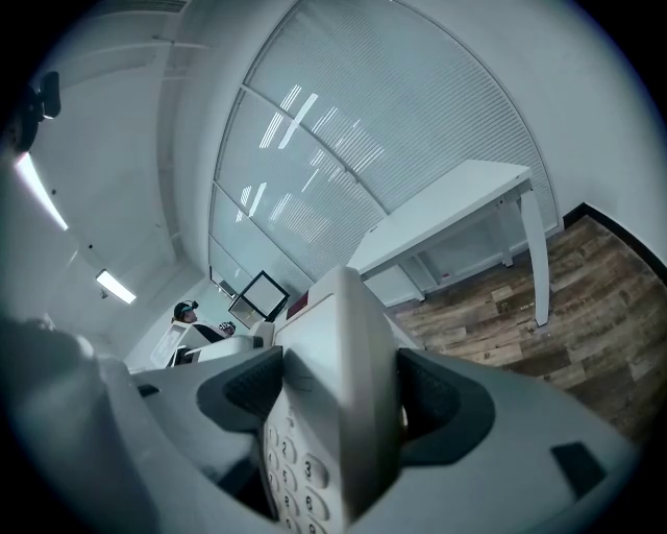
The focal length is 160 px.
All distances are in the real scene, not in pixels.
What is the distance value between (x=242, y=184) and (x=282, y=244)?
77.9 cm

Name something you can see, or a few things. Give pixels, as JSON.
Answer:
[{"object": "telephone", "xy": [335, 406]}]

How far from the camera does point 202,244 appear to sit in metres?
2.575

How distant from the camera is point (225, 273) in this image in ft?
9.516

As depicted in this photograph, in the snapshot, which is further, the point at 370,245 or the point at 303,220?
the point at 303,220

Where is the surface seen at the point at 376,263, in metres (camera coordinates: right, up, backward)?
(0.161, 0.015, -0.595)

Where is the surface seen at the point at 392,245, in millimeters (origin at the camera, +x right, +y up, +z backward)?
(219, 83, -579)

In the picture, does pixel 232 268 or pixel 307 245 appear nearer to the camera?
pixel 307 245

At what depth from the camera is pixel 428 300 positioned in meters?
1.209

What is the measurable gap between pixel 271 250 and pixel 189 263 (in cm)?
372.2

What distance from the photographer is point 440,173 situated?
0.776m

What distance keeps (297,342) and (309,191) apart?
1.289m

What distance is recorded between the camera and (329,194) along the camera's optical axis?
113.6cm

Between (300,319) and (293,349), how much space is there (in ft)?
0.061

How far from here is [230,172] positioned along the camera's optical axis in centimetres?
134.3

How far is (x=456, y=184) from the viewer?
529 mm

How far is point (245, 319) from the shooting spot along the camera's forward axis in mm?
1906

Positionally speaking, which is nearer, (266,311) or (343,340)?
(343,340)
